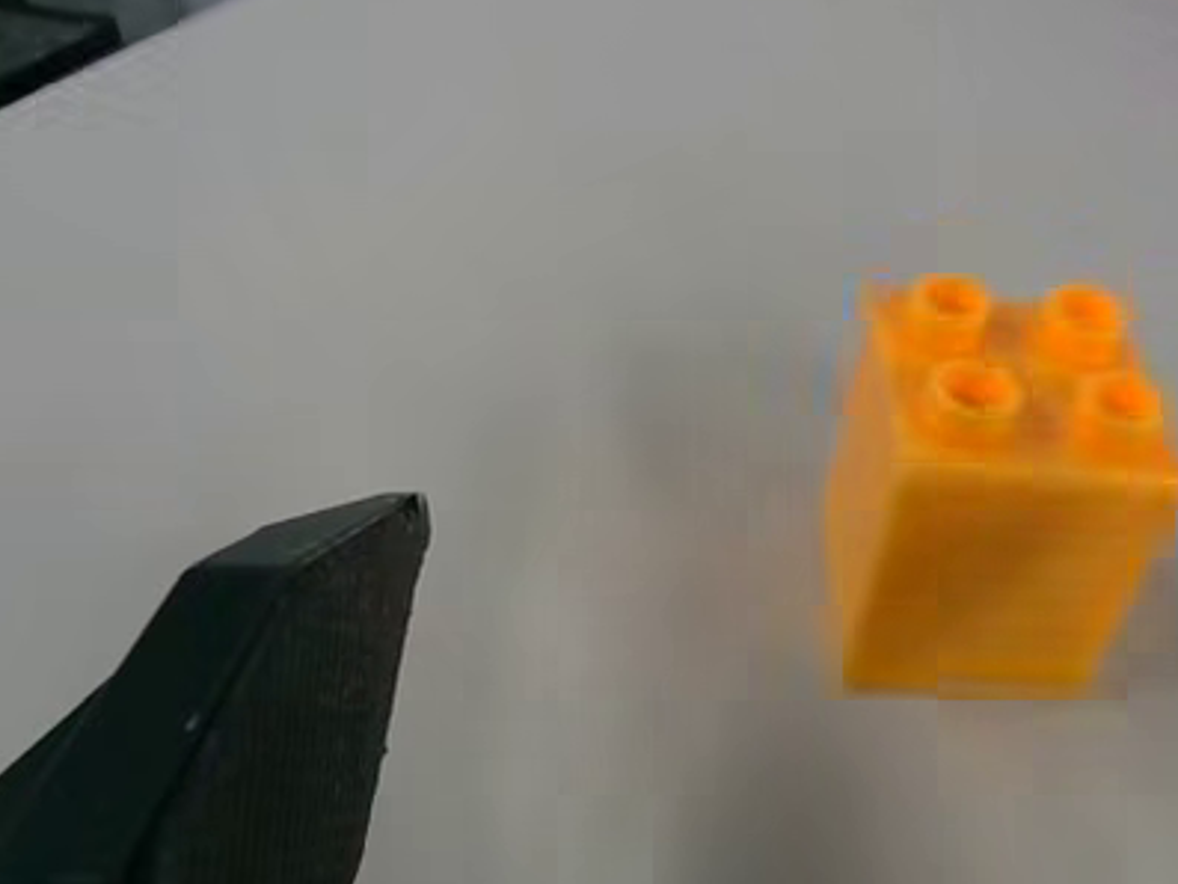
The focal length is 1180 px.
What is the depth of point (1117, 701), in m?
0.144
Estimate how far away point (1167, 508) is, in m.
0.125
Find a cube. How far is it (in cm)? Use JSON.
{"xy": [998, 482], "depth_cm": 12.5}
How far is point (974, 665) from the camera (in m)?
0.143
